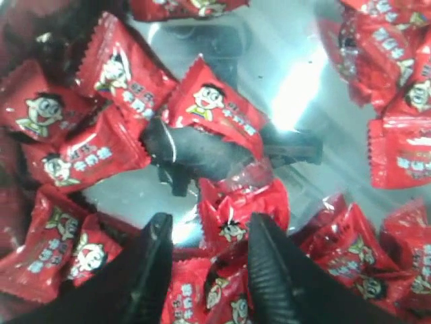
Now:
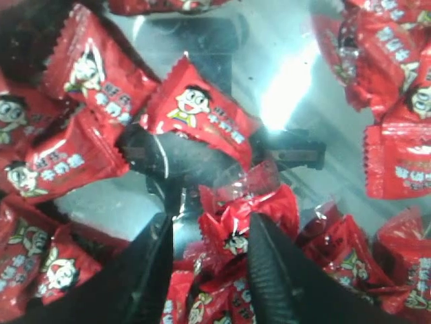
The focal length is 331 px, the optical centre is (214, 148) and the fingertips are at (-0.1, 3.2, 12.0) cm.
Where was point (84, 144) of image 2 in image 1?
[111, 138]
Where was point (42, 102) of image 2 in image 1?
[76, 100]
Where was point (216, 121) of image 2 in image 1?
[230, 115]
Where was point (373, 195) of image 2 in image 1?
[377, 185]
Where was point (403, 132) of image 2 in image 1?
[402, 125]
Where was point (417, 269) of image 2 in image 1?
[422, 255]
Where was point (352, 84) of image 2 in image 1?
[354, 81]
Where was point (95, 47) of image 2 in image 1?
[122, 50]
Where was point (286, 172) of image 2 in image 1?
[287, 167]
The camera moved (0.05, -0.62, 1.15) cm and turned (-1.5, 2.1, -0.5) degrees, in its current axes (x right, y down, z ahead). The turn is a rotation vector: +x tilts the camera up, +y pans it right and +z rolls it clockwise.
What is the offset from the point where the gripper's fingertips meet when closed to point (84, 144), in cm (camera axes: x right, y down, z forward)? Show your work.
Same point in image 1: (111, 138)
Lens distortion: small
Without the rotation = (111, 138) rotated by (1.5, -2.1, 0.5) degrees = (98, 128)
Disparity in y = 128 - 144 = -16 px
Pixels from centre = 128 - 148 = -20 px
Depth = (focal length * move down - pixels from centre * move ahead) / disparity = (331 * (-0.62) - (-20) * 1.15) / (-16) = (-205.22 - (-23)) / (-16) = -182.22 / (-16) = 11.4 cm
Right of the camera = (x - centre x) * depth / focal length = (84 - 214) * 11.4 / 331 = -4.5 cm
Down from the camera = (y - centre y) * depth / focal length = (144 - 148) * 11.4 / 331 = -0.1 cm
Offset = (right, down, depth) - fingertips = (-4.5, -0.1, 11.4) - (-0.1, 3.2, 12.0) = (-4.4, -3.3, -0.6) cm
If I closed now, would that point be between the fingertips? no
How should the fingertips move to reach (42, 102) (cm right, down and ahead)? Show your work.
Same point in image 1: (76, 100)
Lens distortion: small
Without the rotation = (76, 100) rotated by (1.5, -2.1, 0.5) degrees = (61, 89)
Disparity in x = 61 - 42 = 19 px
Pixels from centre = 61 - 214 = -153 px
Depth = (focal length * move right - pixels from centre * move ahead) / disparity = (331 * 0.05 - (-153) * 1.15) / 19 = (16.55 - (-175.95)) / 19 = 192.5 / 19 = 10.1 cm
Right of the camera = (x - centre x) * depth / focal length = (42 - 214) * 10.1 / 331 = -5.2 cm
Down from the camera = (y - centre y) * depth / focal length = (102 - 148) * 10.1 / 331 = -1.4 cm
Offset = (right, down, depth) - fingertips = (-5.2, -1.4, 10.1) - (-0.1, 3.2, 12.0) = (-5.1, -4.6, -1.9) cm
If I closed now, would that point be between the fingertips? no
